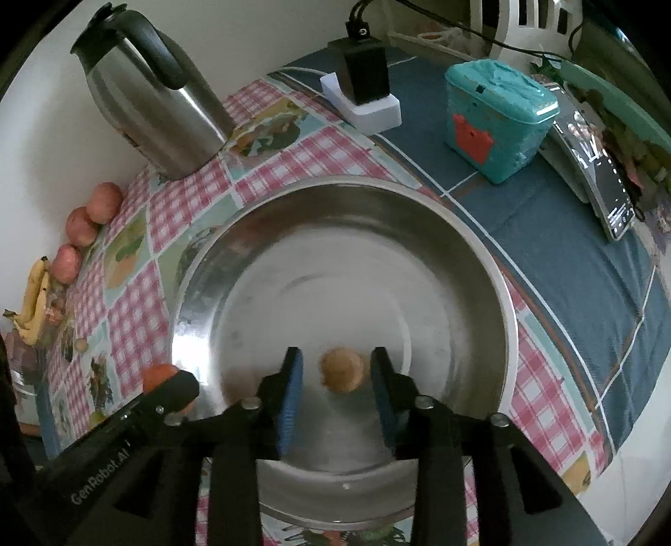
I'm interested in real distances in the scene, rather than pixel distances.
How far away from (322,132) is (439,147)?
0.121m

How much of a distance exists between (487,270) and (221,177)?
27.5cm

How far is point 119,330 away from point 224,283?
186mm

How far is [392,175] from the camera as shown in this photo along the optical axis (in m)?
0.202

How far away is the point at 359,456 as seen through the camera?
0.145m

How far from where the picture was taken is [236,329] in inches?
7.55

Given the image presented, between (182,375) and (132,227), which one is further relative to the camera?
(132,227)

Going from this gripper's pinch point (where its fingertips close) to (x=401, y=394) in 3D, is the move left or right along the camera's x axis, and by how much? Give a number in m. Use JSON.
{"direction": "right", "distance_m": 0.022}

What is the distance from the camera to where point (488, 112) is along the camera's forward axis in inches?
4.85

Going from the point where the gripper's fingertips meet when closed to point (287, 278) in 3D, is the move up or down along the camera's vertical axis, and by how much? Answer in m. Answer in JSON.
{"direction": "up", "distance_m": 0.044}

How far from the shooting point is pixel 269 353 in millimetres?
182

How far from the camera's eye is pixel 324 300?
184mm

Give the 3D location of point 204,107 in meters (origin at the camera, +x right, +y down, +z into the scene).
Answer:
(-0.158, -0.220, 0.227)

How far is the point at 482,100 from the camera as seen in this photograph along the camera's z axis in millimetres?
119

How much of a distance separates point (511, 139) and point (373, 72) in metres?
0.130

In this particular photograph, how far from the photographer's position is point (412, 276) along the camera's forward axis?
0.170 m

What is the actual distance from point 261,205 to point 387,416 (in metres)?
0.165

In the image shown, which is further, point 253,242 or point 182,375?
point 253,242

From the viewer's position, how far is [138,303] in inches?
9.18

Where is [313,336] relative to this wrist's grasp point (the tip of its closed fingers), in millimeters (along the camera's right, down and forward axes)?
(-16, -3, 50)

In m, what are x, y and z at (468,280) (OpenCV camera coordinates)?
(0.082, -0.005, 0.143)

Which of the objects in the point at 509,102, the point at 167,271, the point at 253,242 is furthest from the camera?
the point at 167,271

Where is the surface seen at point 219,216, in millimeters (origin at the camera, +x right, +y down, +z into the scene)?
(-115, -73, 234)

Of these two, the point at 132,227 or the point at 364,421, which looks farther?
the point at 132,227

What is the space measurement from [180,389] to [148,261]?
0.201 meters

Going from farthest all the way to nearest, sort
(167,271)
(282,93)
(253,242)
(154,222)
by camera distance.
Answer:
(282,93), (154,222), (167,271), (253,242)

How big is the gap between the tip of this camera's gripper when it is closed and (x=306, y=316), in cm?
6.1
